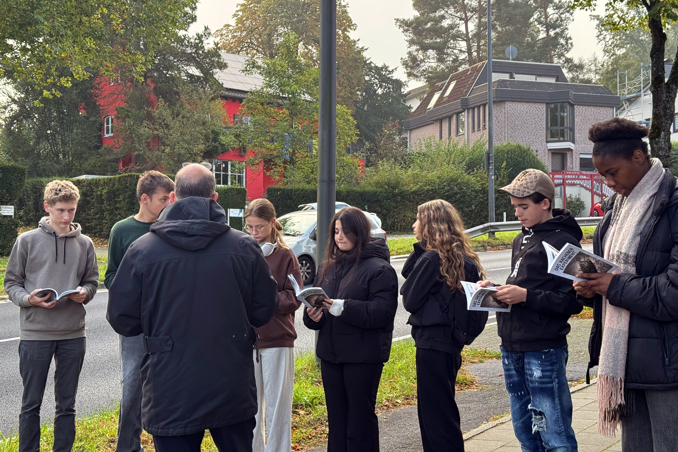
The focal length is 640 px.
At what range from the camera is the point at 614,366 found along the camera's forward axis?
2.96 meters

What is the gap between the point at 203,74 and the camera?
39062 millimetres

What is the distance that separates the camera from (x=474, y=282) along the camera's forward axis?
14.2 ft

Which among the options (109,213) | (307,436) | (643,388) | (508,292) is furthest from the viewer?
(109,213)

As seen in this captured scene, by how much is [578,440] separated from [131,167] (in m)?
36.9

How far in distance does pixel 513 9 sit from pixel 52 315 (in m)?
62.2

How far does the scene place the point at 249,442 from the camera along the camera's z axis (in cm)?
324

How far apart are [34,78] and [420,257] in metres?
25.0

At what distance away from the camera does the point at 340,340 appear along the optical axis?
4301 mm

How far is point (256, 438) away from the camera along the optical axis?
4.67m

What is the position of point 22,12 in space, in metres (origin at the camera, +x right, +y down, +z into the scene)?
(-8.60, -5.80, 17.42)

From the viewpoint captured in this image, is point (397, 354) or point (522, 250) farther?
point (397, 354)

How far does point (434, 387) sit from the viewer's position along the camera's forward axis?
4.33 m

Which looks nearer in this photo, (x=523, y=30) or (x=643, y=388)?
(x=643, y=388)

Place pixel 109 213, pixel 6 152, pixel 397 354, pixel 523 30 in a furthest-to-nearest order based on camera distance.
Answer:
pixel 523 30, pixel 6 152, pixel 109 213, pixel 397 354

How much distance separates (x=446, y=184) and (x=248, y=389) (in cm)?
3147

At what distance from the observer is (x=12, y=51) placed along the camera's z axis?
1923 cm

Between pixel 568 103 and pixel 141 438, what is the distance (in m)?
46.9

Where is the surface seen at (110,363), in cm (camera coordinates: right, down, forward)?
(-295, 177, 827)

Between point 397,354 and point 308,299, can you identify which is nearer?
point 308,299

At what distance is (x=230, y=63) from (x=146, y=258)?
162ft

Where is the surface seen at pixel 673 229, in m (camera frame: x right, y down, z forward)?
(1.50, 0.01, 2.88)

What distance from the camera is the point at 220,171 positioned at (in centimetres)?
4116
